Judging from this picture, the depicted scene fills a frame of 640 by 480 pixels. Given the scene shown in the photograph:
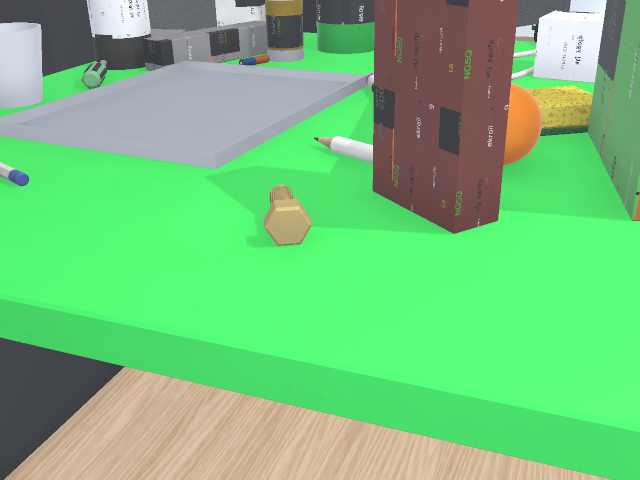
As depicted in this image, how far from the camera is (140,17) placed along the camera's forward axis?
90.9 centimetres

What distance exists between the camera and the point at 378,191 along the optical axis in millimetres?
496

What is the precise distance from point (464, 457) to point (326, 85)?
70.9cm

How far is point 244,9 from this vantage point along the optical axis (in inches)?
43.52

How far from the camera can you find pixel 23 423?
1.189 metres

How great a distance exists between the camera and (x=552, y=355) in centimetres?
31.6

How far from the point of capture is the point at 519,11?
5.337m

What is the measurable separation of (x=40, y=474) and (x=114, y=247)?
90.6 cm

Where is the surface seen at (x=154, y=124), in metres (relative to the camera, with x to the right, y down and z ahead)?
(-0.157, -0.110, 0.666)

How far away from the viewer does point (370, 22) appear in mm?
982

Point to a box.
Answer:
(206, 45)

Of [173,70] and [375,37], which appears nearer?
[375,37]

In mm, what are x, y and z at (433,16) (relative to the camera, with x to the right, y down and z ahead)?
(65, -128, 403)

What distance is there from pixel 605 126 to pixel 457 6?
221mm

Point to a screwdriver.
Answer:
(94,74)

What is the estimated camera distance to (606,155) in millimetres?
535

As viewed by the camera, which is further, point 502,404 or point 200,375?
point 200,375

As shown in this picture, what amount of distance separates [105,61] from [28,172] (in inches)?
15.45

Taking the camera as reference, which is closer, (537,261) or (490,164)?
(537,261)
